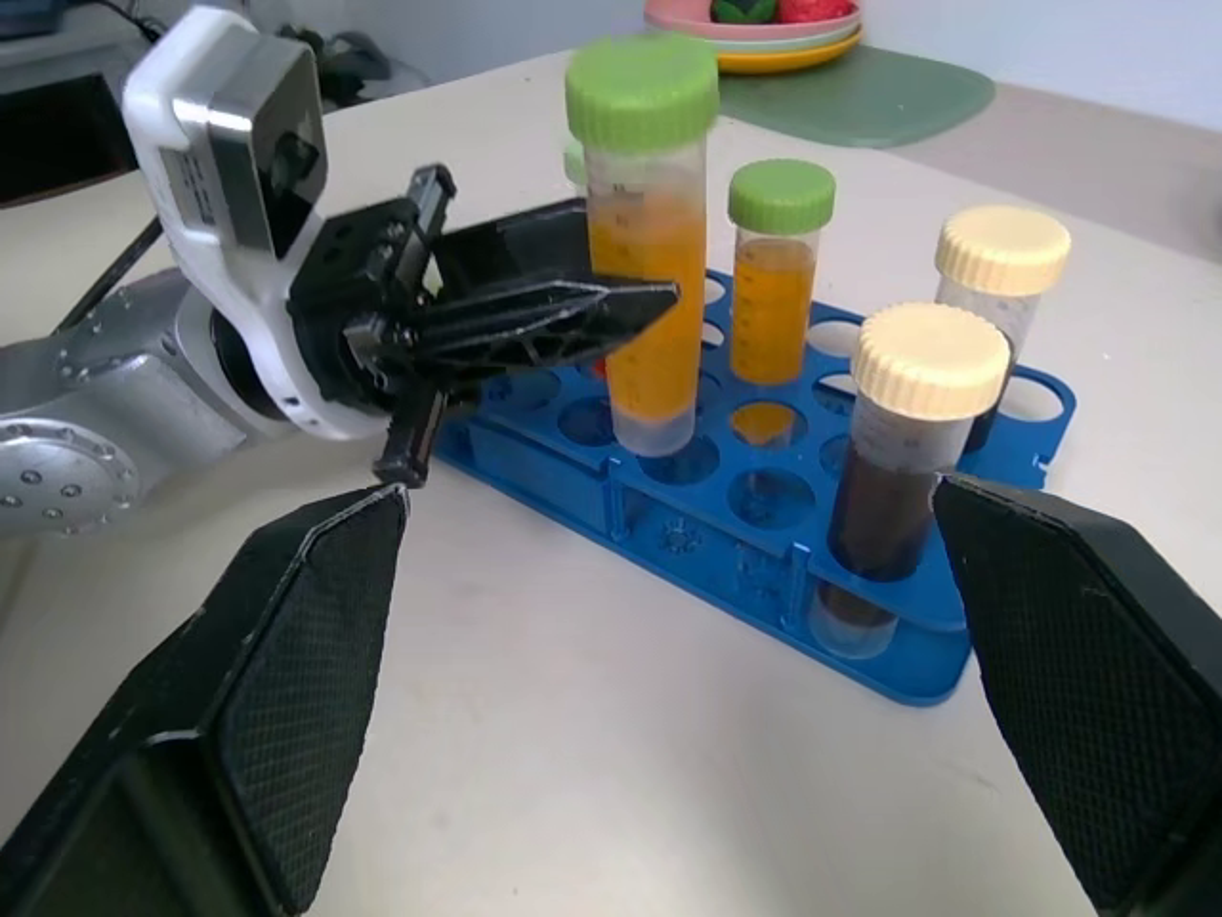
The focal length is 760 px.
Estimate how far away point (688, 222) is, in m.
0.19
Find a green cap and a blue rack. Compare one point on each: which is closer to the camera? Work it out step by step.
Green cap: at (642, 90), depth ≈ 16.1 cm
Blue rack: at (728, 516), depth ≈ 23.5 cm
Depths: 16.1 < 23.5
Closer to the camera: green cap
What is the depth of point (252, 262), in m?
0.19
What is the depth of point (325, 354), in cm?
20.6
